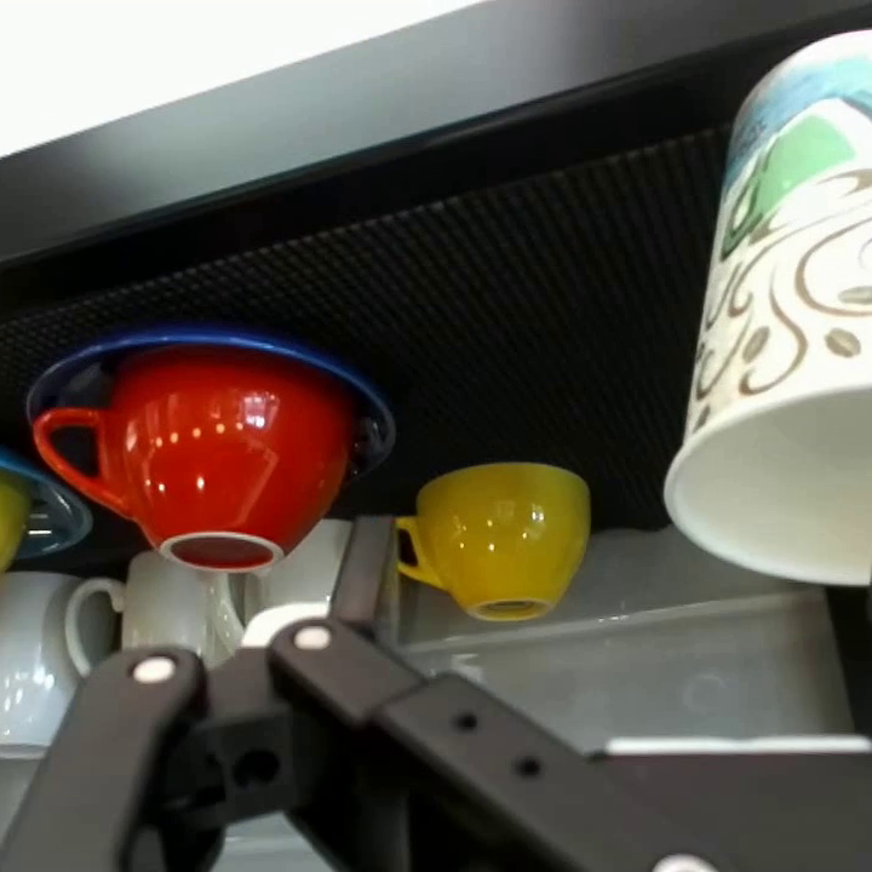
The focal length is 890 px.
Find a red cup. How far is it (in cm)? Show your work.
Location: (225, 448)
Edges: (125, 374), (319, 521)
Apparent size = √((319 − 125)² + (521 − 374)²) = 243 px
Physical size ≈ 8.5 cm
Depth = focal length × physical size ÷ apparent size = 890 × 8.5 ÷ 243 = 31.1 cm
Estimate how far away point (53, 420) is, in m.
0.32
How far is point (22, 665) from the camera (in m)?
0.52
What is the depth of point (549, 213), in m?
0.27
